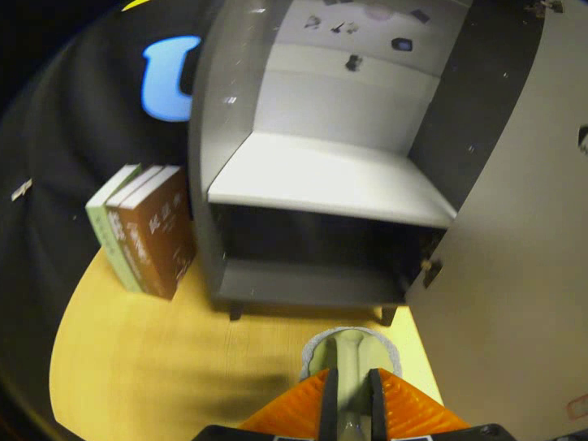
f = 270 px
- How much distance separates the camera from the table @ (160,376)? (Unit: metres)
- 0.36 m.
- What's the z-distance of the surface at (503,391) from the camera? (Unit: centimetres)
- 16 cm.
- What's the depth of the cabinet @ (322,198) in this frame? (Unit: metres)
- 0.33 m.
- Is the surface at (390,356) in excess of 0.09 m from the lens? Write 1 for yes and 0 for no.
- 1
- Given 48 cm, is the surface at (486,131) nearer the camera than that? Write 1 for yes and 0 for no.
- 1
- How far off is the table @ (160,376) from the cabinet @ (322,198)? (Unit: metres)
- 0.46 m.
